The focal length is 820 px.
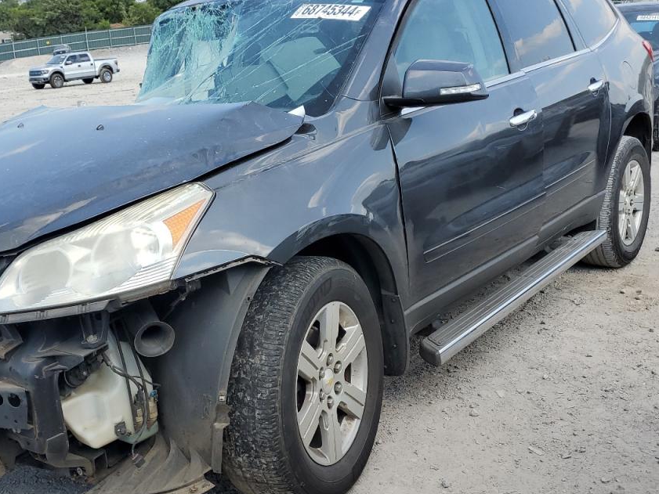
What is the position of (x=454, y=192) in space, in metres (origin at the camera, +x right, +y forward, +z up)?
(0.52, 3.43, 0.23)

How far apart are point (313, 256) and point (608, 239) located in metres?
2.91

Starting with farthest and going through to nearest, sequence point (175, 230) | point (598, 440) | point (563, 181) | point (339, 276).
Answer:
point (563, 181)
point (598, 440)
point (339, 276)
point (175, 230)

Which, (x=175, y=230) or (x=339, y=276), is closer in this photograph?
(x=175, y=230)

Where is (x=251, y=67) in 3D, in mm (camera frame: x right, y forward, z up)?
(-333, 3463, 764)

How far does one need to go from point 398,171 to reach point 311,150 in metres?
0.44

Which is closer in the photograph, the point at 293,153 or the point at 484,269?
the point at 293,153

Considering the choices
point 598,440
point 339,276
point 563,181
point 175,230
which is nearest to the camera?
point 175,230

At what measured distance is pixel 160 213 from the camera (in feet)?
7.87

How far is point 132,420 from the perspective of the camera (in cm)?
244

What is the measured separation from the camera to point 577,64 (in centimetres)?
457

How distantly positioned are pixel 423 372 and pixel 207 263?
193 cm

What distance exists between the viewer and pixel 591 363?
408cm

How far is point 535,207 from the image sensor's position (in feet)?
13.5

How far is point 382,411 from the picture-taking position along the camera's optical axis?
3.64 metres

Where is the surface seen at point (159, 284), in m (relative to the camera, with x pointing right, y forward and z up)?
(-0.48, 2.28, -0.11)

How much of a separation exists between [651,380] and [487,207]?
1.12m

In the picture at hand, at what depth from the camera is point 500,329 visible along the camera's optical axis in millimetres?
4562

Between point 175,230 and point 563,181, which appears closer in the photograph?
point 175,230

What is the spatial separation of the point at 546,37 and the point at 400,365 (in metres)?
2.12

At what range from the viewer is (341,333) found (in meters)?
2.91

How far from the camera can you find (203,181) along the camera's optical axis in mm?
2531

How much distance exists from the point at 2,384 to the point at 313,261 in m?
1.06
